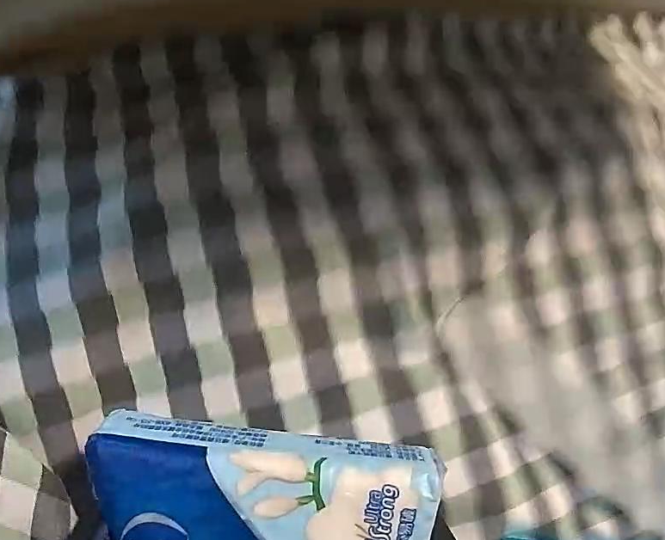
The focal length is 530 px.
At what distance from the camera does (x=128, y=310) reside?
0.503ft

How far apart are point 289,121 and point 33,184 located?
0.089 metres

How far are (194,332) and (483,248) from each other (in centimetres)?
10.2

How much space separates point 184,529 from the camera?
0.092 metres

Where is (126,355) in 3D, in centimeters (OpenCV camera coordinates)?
(-6.2, 2.5, 15.0)

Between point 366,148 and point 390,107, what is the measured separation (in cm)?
2.0

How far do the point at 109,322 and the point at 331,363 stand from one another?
0.232 ft

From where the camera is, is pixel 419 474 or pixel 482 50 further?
pixel 482 50

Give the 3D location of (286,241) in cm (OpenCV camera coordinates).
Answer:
(-1.5, -0.9, 17.2)

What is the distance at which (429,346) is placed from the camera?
173 mm

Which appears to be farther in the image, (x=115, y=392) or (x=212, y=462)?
(x=115, y=392)

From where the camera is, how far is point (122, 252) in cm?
15.7

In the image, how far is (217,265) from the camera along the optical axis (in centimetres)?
16.5

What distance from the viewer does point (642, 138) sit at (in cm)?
19.7

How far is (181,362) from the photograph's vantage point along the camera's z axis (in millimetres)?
154

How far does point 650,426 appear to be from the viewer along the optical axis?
0.166 m

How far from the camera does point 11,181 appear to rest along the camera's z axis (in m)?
0.150

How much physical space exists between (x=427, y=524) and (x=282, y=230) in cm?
10.8

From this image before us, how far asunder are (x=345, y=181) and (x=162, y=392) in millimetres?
92

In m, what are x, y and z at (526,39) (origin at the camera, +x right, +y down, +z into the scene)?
(0.081, -0.098, 0.195)
